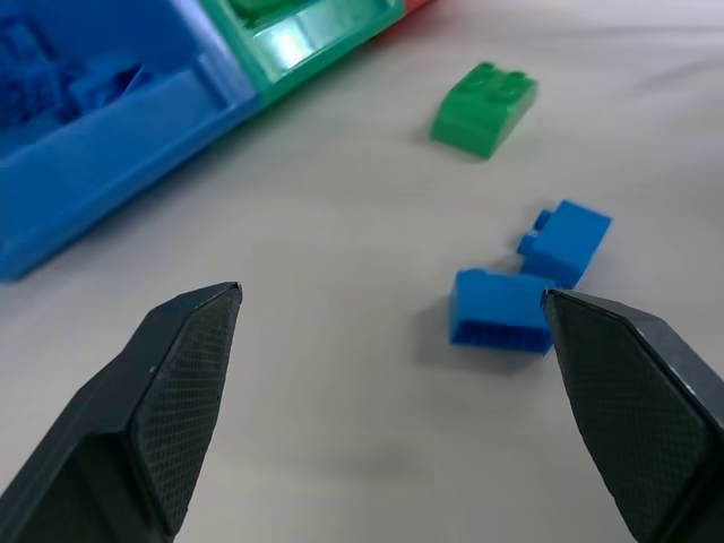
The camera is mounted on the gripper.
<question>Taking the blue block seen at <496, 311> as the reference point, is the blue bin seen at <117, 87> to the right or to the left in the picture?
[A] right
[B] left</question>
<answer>B</answer>
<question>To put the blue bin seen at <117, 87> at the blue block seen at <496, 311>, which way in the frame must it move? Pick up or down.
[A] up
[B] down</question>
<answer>B</answer>
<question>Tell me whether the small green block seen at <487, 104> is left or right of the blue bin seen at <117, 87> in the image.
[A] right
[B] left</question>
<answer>A</answer>
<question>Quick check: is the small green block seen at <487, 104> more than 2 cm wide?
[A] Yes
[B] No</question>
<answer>A</answer>
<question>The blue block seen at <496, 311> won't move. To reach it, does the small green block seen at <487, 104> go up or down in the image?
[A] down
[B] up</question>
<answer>A</answer>
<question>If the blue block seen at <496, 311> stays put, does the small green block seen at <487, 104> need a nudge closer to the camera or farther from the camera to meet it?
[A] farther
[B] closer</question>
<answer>B</answer>
